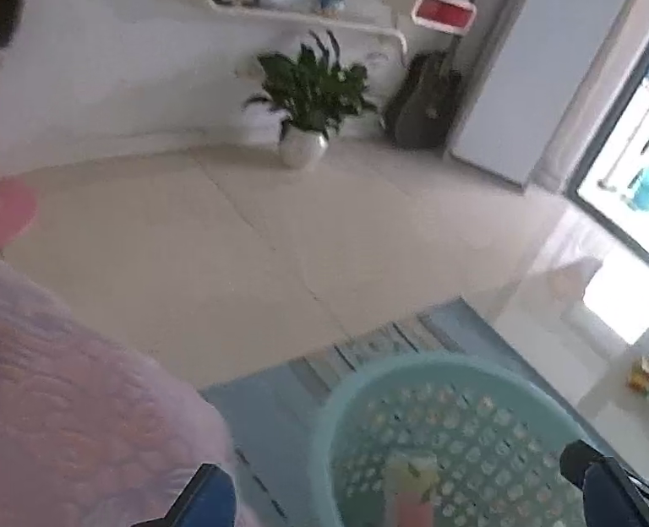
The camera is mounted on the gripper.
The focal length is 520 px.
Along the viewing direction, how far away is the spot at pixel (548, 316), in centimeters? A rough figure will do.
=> 100 centimeters
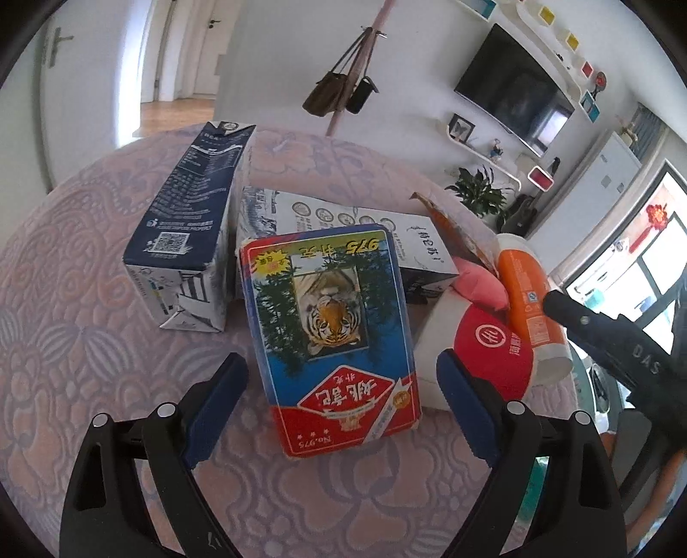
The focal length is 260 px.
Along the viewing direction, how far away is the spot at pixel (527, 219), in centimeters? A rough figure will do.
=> 207 centimeters
